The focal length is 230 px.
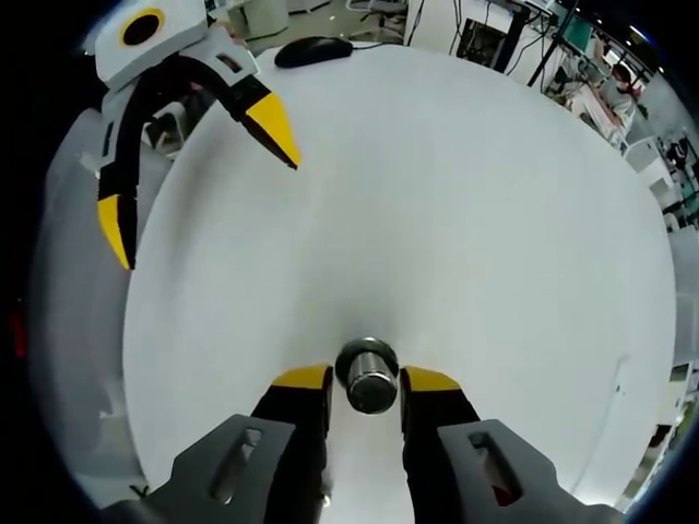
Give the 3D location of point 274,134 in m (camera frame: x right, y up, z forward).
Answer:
(-0.045, 0.072, 0.106)

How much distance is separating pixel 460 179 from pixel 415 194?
4.5 centimetres

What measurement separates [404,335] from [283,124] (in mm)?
146

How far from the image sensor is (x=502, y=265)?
0.494ft

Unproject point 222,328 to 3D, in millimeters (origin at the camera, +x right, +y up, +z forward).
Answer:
(-97, -44, 142)

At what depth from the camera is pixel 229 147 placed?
182 mm

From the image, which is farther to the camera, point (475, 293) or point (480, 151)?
point (480, 151)

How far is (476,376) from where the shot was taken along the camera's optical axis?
132mm

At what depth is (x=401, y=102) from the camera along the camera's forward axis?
0.632ft

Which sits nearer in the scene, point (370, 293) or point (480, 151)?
point (370, 293)

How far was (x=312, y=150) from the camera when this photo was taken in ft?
0.579

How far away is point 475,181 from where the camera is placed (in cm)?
16.8

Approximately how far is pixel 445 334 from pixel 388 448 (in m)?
0.089

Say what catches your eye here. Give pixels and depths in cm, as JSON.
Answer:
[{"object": "large bolt", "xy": [371, 390], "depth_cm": 7.8}]

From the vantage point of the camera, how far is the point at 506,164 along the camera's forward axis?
0.174m

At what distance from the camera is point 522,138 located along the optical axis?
18.5cm

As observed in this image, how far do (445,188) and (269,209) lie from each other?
13.7cm
